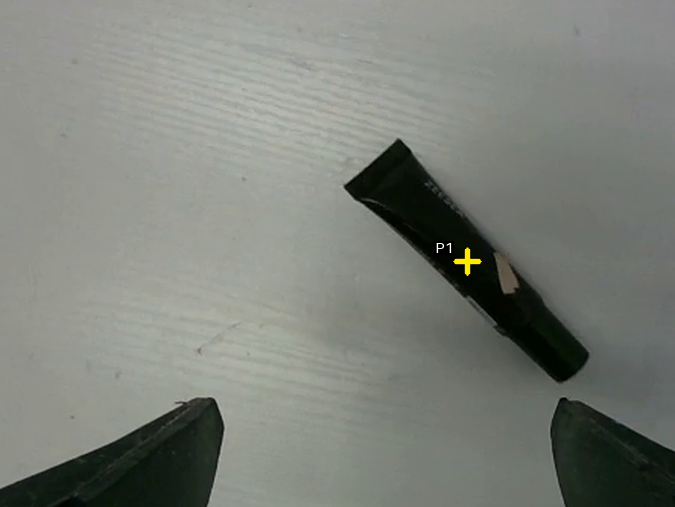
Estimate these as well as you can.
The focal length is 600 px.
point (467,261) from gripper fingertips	0.072 m
